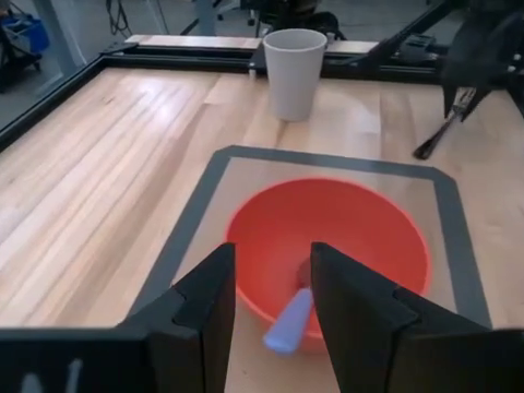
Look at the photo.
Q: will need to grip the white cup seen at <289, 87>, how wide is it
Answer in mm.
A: 69 millimeters.
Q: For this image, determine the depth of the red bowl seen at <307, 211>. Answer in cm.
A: 33.0 centimeters.
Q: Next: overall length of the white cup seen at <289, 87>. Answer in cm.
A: 12.6 centimeters.
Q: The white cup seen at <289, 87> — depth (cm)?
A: 48.6 centimeters.
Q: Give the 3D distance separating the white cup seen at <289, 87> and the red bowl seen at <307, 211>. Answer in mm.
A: 227 millimeters.
